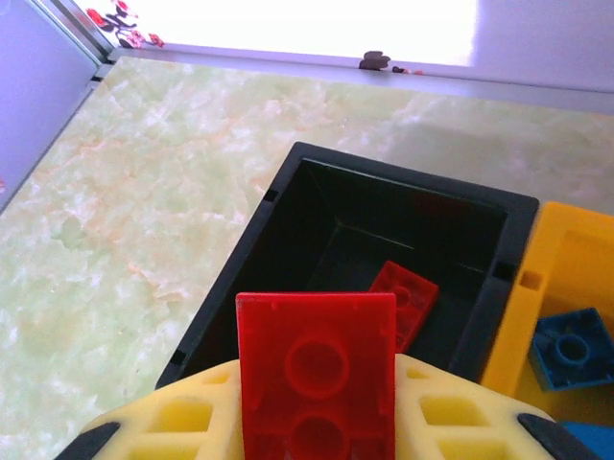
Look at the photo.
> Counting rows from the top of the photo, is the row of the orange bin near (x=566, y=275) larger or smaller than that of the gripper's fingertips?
smaller
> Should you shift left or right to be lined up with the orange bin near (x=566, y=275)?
right
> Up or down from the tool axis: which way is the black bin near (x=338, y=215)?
down
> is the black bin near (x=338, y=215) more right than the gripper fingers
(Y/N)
Y
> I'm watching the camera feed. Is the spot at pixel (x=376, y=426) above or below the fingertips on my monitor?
below
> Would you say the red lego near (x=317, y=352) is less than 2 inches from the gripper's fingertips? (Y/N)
Y
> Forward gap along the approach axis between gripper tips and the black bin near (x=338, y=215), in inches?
6.2
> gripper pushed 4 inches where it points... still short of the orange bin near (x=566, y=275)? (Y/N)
N
